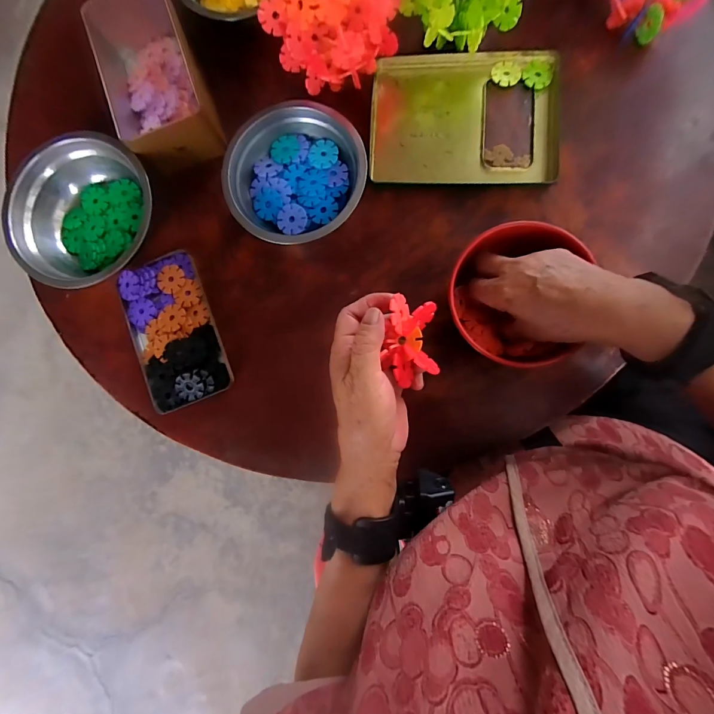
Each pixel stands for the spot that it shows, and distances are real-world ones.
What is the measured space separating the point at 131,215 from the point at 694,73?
2.038 ft

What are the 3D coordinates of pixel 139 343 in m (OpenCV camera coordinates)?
(-0.247, -0.015, 0.378)

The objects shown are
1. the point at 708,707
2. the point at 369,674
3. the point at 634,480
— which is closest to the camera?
the point at 708,707

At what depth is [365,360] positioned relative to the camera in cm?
23.7

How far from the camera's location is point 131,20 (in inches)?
14.97

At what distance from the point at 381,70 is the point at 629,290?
348 mm

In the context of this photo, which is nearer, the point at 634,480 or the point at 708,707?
the point at 708,707

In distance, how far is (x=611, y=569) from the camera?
0.167 m

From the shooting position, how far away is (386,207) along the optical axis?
36.8cm

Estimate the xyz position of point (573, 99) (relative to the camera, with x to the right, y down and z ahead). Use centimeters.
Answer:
(22.9, -27.3, 35.3)

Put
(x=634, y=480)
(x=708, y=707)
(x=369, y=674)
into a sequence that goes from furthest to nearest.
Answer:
(x=634, y=480), (x=369, y=674), (x=708, y=707)

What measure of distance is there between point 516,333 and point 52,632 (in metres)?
1.353

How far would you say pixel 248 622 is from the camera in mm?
871

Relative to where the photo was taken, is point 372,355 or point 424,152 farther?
point 424,152

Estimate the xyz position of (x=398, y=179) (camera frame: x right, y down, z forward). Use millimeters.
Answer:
(46, -197, 369)

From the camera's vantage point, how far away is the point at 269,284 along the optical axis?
0.371 meters

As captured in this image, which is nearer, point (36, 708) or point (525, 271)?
point (525, 271)

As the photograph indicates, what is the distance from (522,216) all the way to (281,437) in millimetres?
348

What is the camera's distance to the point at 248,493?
0.884 m

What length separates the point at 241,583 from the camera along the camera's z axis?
88.1 cm

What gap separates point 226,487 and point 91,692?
0.627 m

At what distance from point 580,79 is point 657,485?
40.5 centimetres

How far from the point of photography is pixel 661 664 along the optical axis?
143 millimetres
